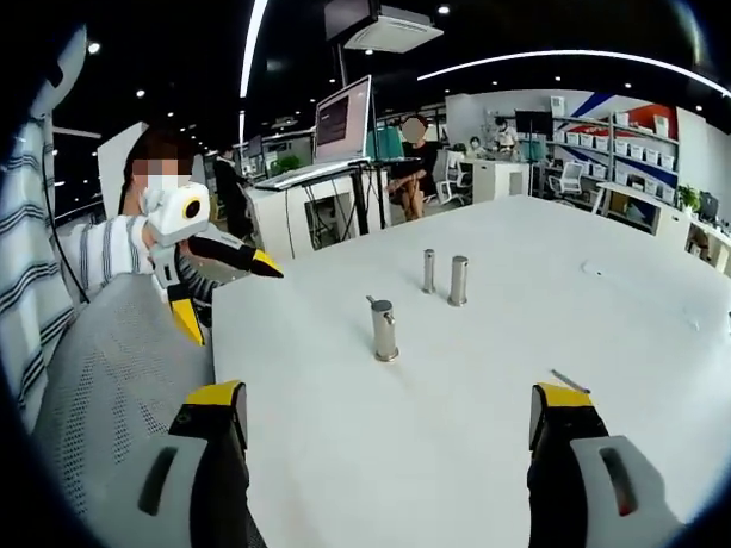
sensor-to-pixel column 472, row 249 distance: 46.7 centimetres
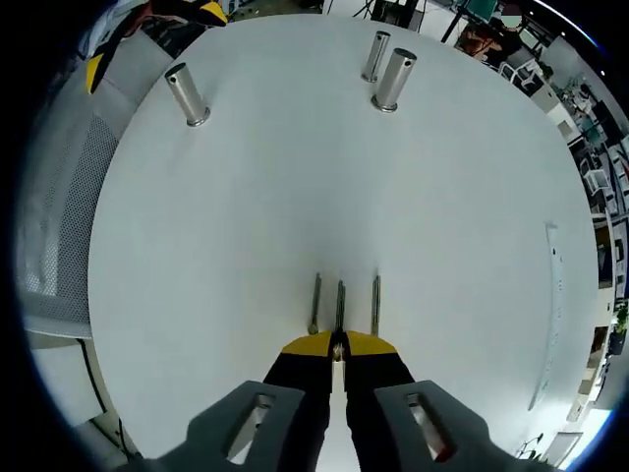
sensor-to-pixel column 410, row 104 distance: 17.1 centimetres
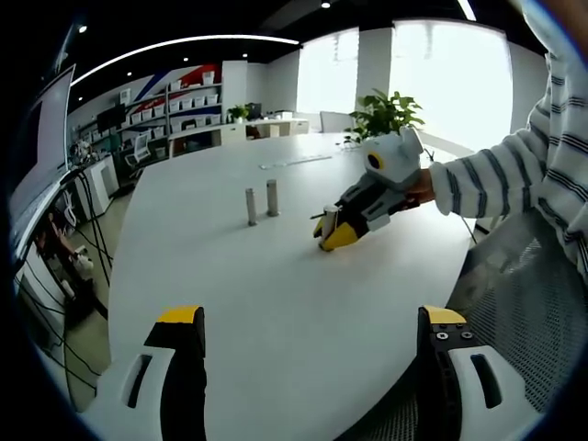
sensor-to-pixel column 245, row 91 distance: 421.1 centimetres
